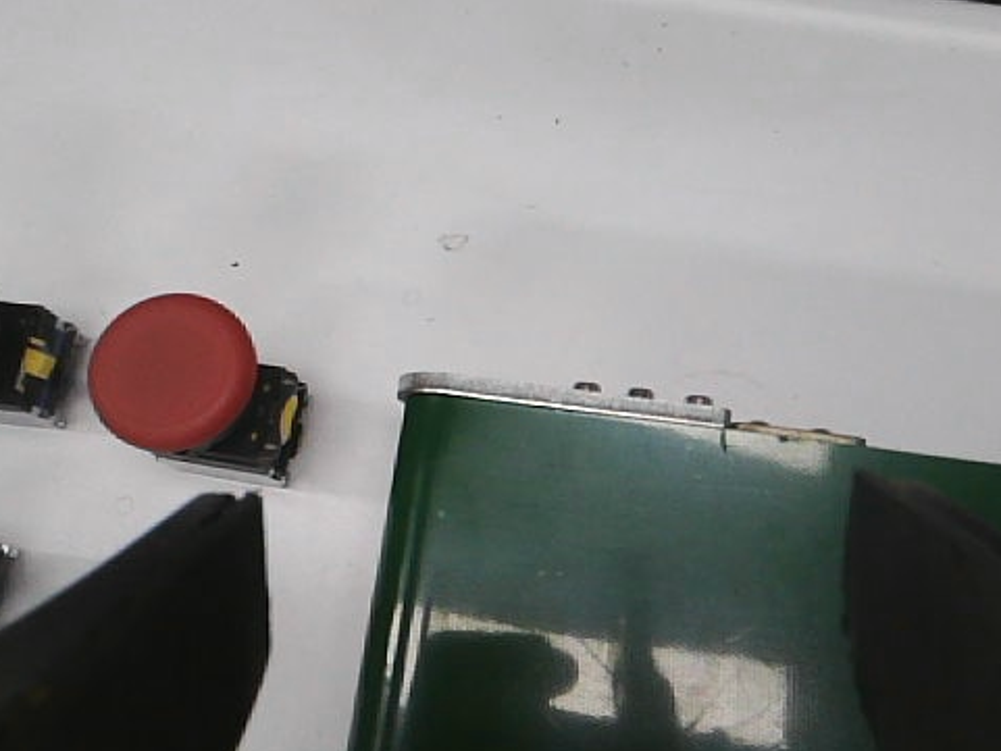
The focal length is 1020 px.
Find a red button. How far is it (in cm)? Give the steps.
Location: (173, 358)
Edges: (90, 372), (257, 372)
Size in the image = 257 - 90 = 167 px
Physical size ≈ 3.8 cm
Depth = focal length · physical size / size in the image = 1020 · 3.8 / 167 = 23.2 cm
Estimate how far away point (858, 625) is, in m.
0.112
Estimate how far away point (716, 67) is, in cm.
36.0
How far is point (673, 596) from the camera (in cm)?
23.4
